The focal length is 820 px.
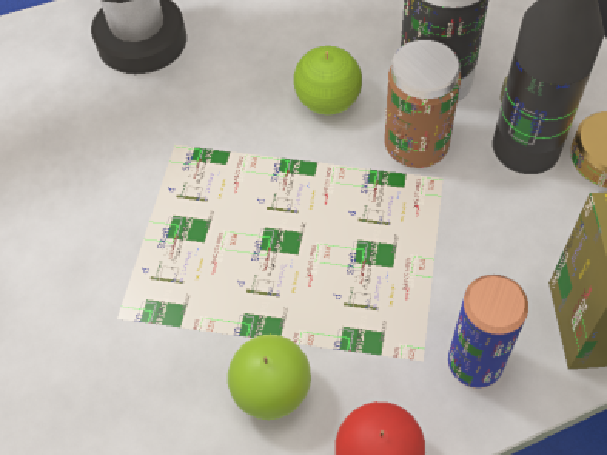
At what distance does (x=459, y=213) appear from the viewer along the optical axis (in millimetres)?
856

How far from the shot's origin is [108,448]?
75.2 cm

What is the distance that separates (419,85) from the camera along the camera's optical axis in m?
0.776

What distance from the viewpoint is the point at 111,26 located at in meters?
0.944

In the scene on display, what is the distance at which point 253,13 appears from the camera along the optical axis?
1015 millimetres

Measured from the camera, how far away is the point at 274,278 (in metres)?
0.828

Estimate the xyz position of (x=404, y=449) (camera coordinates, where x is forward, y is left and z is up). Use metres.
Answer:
(0.670, -0.082, -0.180)

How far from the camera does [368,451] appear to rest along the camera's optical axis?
668mm

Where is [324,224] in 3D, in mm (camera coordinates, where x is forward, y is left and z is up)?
(857, -22, 3)

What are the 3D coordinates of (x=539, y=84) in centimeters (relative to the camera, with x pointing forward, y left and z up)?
(75.3, -22.2, 13.4)

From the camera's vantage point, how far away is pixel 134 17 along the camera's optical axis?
0.921 metres

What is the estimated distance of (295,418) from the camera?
75.6 centimetres
